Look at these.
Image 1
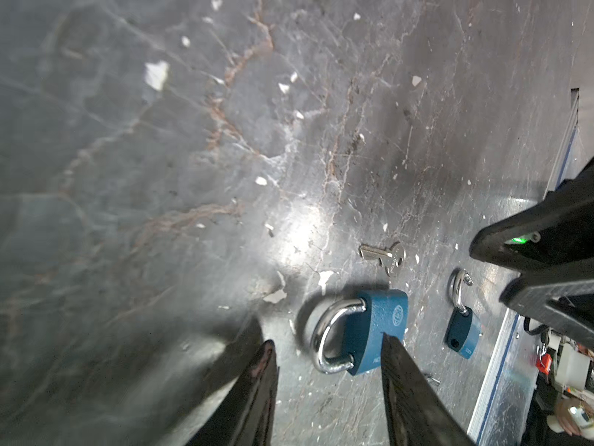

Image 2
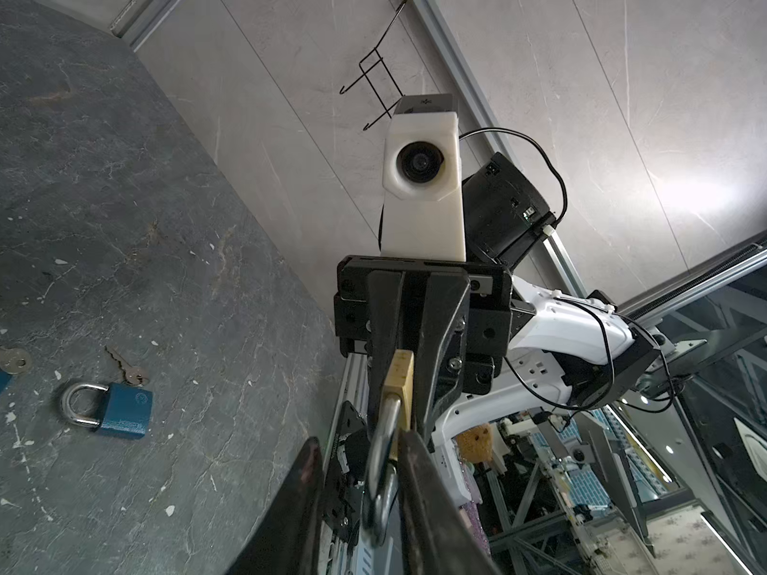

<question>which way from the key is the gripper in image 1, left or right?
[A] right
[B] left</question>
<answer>B</answer>
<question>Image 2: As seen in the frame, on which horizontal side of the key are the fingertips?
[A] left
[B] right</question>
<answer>B</answer>
